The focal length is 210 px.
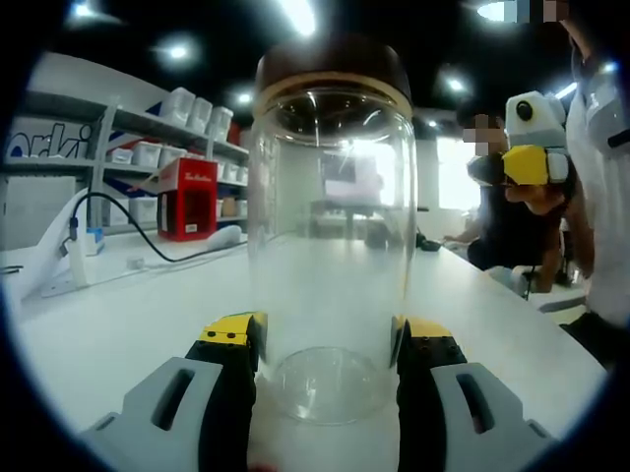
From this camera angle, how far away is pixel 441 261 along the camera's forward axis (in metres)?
0.395

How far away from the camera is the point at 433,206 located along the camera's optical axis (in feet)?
12.804

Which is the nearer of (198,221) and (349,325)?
(349,325)

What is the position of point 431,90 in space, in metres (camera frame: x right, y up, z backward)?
(2.015, 2.605, -2.780)

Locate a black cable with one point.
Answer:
[151, 242]

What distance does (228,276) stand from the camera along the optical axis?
286 mm

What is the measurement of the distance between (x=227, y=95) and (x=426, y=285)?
355.2 cm

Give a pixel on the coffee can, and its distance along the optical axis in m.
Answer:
(329, 247), 0.070 m

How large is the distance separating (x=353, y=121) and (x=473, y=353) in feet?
0.570

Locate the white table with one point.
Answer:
(129, 325)

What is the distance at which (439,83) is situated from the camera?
2.489m

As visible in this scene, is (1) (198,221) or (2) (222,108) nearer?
(1) (198,221)

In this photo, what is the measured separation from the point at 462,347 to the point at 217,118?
2.854 m

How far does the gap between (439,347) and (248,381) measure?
79 mm

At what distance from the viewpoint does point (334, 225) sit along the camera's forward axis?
2.73 inches

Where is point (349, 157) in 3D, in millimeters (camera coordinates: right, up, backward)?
(10, 25, -67)

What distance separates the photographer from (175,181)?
1.667 feet

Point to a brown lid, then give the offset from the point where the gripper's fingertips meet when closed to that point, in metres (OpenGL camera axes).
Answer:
(333, 64), offset (0.007, 0.114, 0.065)

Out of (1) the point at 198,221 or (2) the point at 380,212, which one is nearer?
(2) the point at 380,212

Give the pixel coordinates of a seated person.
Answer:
(512, 226)

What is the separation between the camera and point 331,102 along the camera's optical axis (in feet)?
0.215

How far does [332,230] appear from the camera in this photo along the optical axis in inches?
2.74

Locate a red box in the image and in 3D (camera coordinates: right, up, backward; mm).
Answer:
(187, 201), at (-410, 98, -542)
